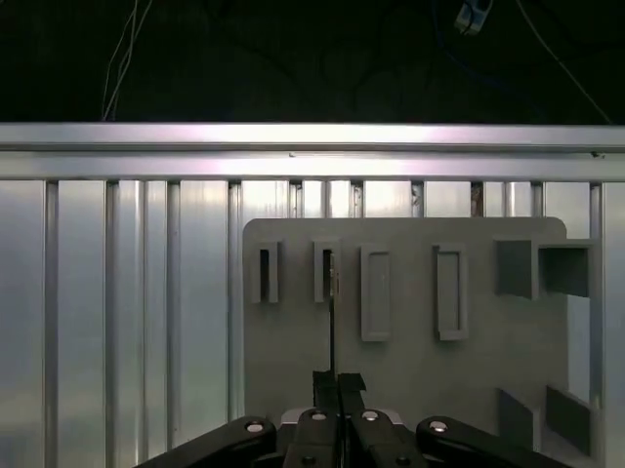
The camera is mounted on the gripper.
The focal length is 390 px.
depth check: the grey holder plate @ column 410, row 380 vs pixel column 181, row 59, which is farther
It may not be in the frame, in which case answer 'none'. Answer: pixel column 181, row 59
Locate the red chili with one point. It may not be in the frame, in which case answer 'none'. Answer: none
